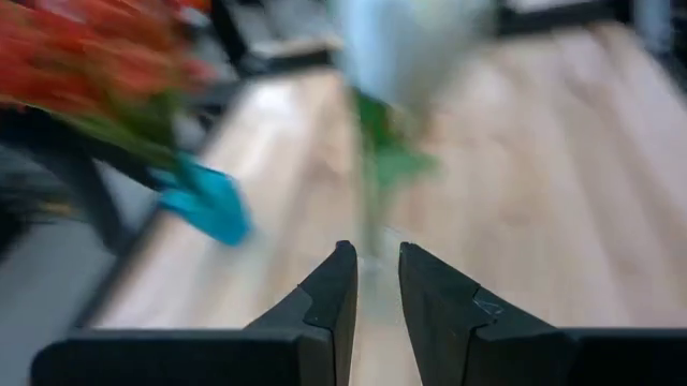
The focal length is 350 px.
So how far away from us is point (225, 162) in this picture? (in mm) I'd estimate 608 millimeters.
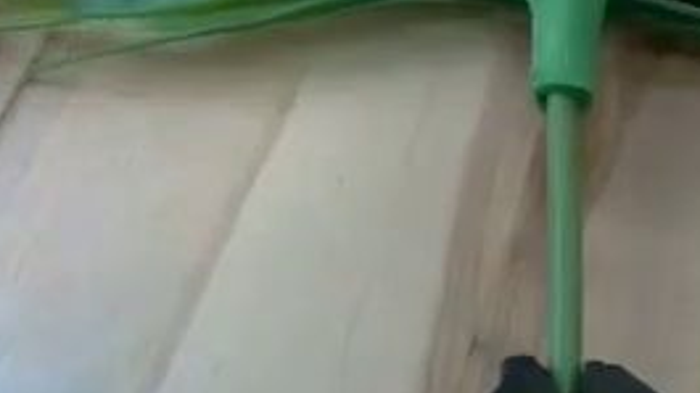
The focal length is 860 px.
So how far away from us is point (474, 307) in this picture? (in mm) I'd estimate 119 millimeters.
